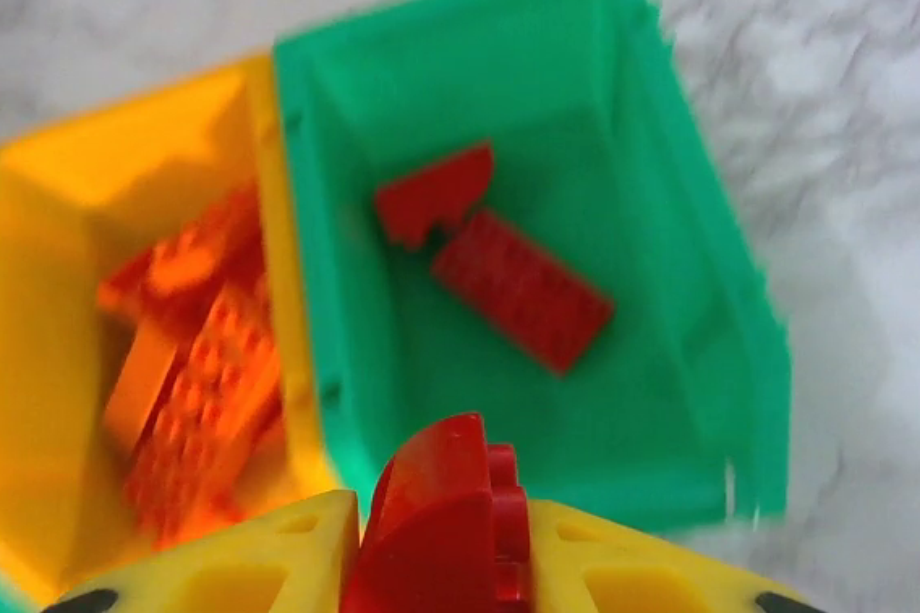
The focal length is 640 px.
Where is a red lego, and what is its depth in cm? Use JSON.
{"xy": [438, 540], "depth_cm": 7.3}
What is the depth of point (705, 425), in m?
0.22
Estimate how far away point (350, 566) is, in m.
0.08
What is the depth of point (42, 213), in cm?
24.5
